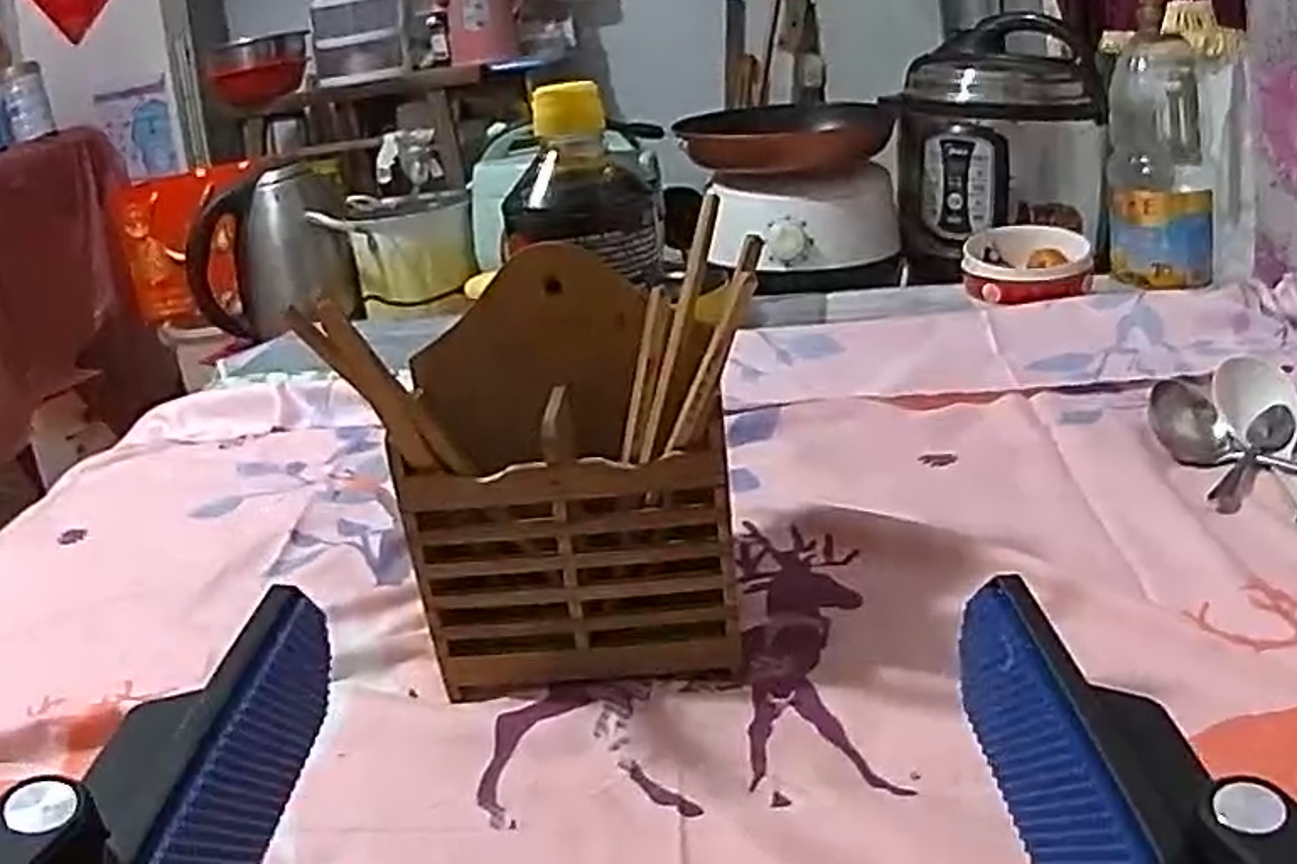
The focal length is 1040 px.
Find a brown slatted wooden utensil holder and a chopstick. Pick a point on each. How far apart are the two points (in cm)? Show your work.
Brown slatted wooden utensil holder: at (592, 567), depth ≈ 45.0 cm
Chopstick: at (742, 286), depth ≈ 39.5 cm
Gap in the image plane ≈ 13.6 cm
Depth gap = 45.0 - 39.5 = 5.5 cm
Distance = sqrt(gap in the image plane^2 + depth gap^2) = sqrt(13.6^2 + 5.5^2) = 14.7 cm
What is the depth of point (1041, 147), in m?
1.033
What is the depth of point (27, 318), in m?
1.876
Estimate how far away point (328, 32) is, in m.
2.320
